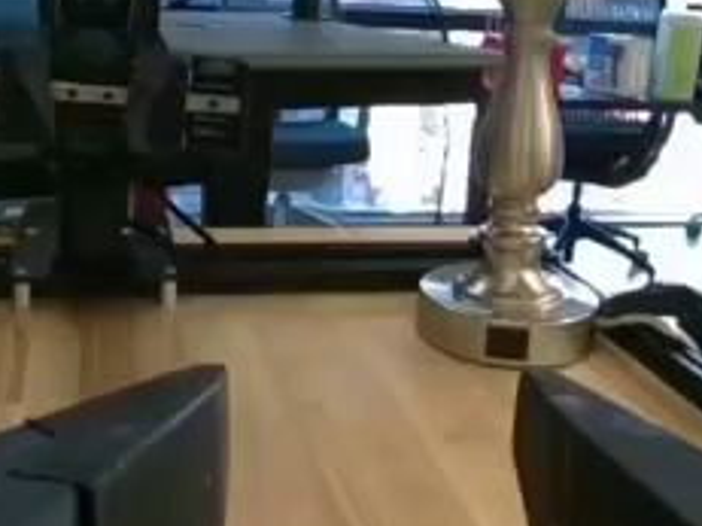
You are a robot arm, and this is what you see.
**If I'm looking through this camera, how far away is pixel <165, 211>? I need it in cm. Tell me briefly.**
Measured from the camera, pixel <165, 211> is 79.7 cm away.

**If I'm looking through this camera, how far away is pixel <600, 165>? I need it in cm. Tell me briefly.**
Measured from the camera, pixel <600, 165> is 299.1 cm away.

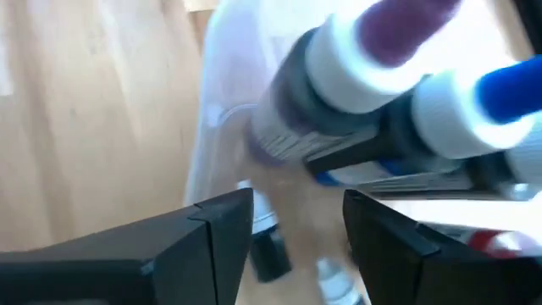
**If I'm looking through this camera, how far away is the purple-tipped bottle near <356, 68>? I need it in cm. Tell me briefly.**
Measured from the camera, the purple-tipped bottle near <356, 68> is 6.3 cm away.

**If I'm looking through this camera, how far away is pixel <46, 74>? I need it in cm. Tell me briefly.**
Measured from the camera, pixel <46, 74> is 13.1 cm away.

